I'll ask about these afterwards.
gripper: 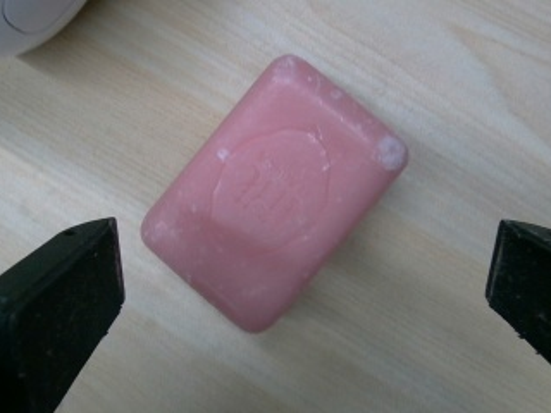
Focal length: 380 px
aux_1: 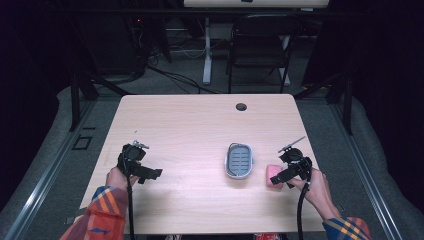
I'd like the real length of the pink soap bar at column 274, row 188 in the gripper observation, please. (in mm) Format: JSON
{"answer_mm": 74}
